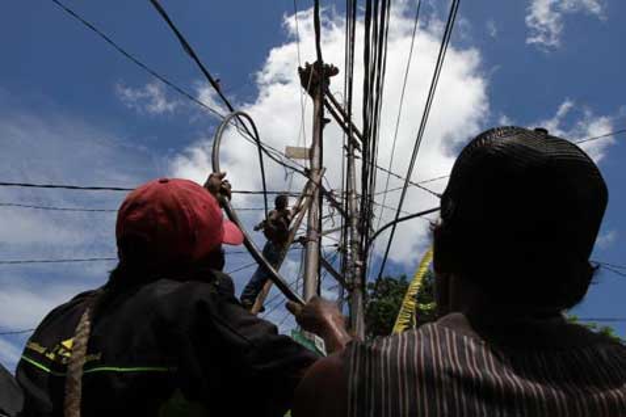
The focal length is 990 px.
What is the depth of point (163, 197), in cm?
178.8
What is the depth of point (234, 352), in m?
1.698
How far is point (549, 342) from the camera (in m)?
1.606
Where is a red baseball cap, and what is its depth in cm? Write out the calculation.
Pixel: (175, 220)
Edges: (118, 211), (242, 234)
Size in pixels = √((242 - 118)² + (234 - 211)²) = 126 px
True size ≈ 22.7 cm
Depth = focal length × true size / size in pixels = 990 × 22.7 / 126 = 178.4 cm
